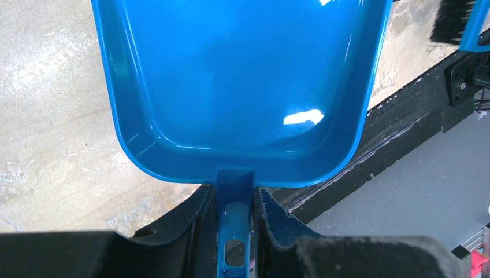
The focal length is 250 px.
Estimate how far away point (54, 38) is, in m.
0.20
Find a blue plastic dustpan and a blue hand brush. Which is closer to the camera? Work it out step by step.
Blue plastic dustpan: at (240, 75), depth ≈ 12.4 cm
Blue hand brush: at (461, 14), depth ≈ 24.9 cm
Compare the depths: 12.4 < 24.9
Closer to the camera: blue plastic dustpan
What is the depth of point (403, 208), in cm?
45.8
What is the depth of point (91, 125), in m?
0.23
